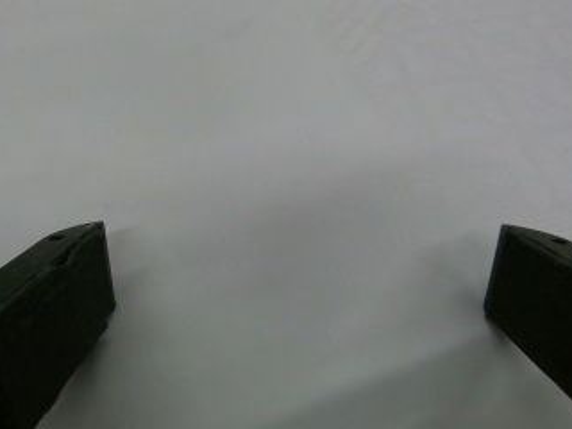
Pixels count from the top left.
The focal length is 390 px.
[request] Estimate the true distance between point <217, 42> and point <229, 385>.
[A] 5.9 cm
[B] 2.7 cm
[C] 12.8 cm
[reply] C
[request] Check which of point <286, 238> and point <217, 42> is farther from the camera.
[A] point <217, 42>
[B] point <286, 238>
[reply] A
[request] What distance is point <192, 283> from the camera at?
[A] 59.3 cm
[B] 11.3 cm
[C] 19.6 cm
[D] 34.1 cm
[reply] B
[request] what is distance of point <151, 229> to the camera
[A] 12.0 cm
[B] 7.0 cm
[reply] A
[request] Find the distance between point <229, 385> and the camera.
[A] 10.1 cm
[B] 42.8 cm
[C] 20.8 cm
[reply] A
